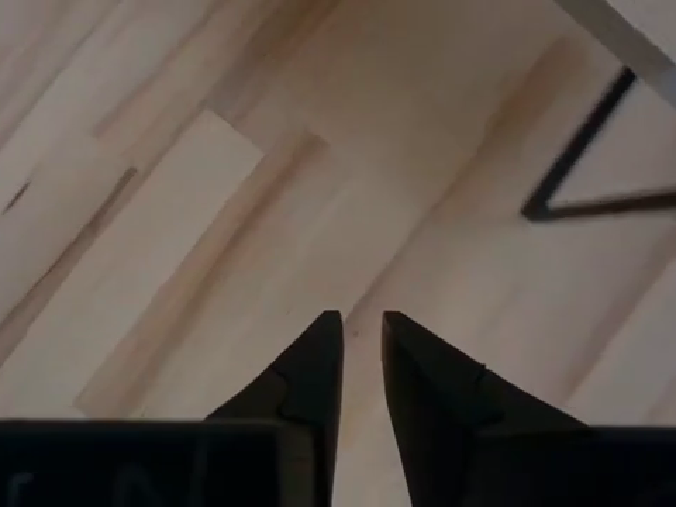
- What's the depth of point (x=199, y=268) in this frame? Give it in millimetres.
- 253 mm
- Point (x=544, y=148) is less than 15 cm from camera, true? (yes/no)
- no
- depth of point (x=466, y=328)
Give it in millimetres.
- 273 mm
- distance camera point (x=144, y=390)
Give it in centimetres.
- 25.1 cm
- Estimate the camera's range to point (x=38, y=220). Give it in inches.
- 9.5 in
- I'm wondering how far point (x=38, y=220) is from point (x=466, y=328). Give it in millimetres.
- 250 mm
